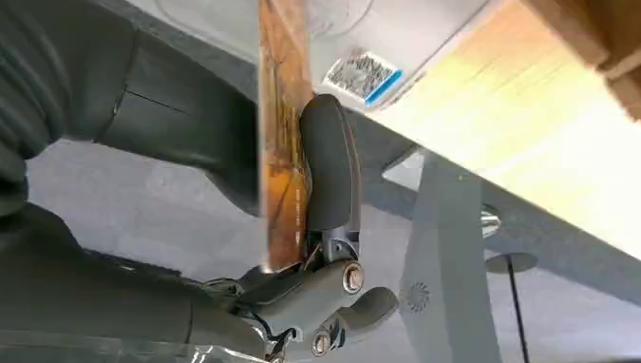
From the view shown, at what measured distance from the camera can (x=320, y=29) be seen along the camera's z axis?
147mm

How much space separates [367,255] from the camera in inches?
90.61

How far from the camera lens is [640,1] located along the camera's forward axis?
8.4 cm

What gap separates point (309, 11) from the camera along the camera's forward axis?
142mm

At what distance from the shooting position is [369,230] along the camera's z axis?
205.3 centimetres
